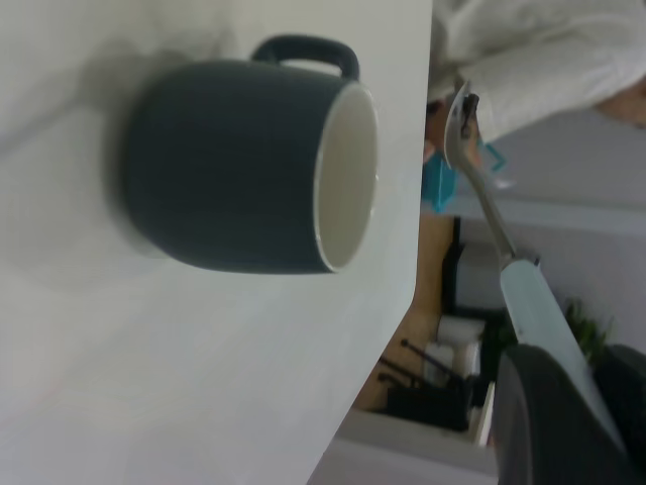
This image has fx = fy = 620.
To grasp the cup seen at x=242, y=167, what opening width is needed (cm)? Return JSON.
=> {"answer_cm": 12}
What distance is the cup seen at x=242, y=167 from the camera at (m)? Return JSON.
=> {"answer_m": 0.24}
